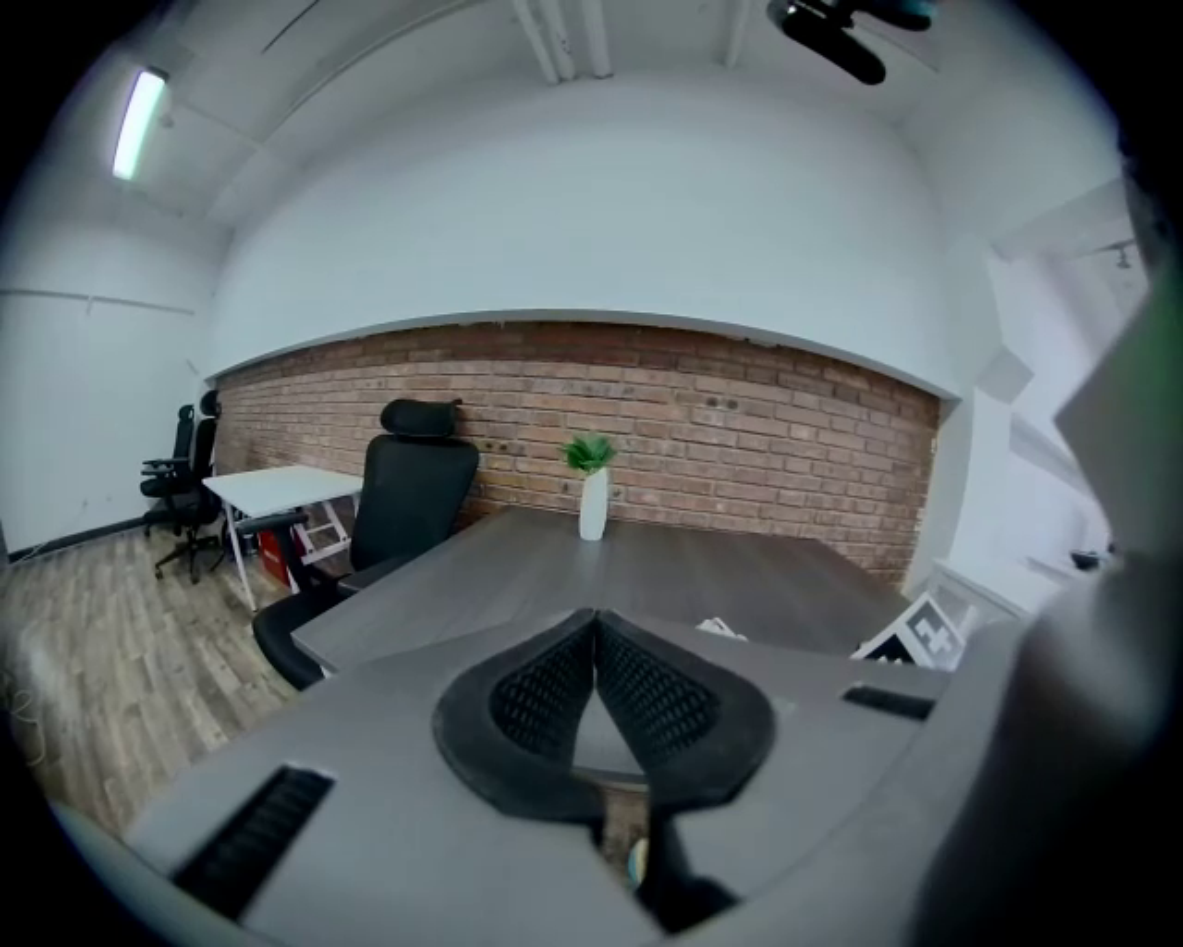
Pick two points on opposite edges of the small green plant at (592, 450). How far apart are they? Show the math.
Physical size ≈ 12.3 cm
Edges: (567, 463), (608, 443)
Size in the image = √((608 - 567)² + (463 - 443)²) = 46 px
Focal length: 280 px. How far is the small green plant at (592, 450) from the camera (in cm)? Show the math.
Depth = focal length · physical size / size in the image = 280 · 12.3 / 46 = 74.9 cm
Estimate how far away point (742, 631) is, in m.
0.41
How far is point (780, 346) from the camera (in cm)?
83.3
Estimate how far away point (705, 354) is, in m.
0.88
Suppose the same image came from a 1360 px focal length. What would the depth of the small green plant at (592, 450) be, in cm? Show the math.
Depth = focal length · physical size / size in the image = 1360 · 12.3 / 46 = 363.7 cm
